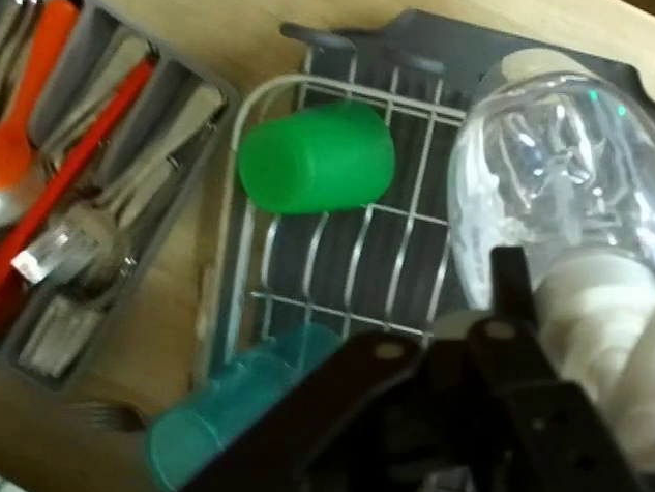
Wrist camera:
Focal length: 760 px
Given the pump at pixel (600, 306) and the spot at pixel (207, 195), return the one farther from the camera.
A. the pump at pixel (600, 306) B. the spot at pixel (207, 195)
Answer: B
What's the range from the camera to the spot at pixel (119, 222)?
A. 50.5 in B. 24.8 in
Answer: B
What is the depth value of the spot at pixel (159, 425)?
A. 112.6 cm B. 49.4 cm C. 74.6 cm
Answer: B
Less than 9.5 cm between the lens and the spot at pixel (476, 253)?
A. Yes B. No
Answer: B
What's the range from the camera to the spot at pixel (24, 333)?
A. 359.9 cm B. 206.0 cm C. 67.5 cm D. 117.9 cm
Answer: C
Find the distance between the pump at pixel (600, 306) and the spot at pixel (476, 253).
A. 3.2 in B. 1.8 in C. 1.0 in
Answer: B
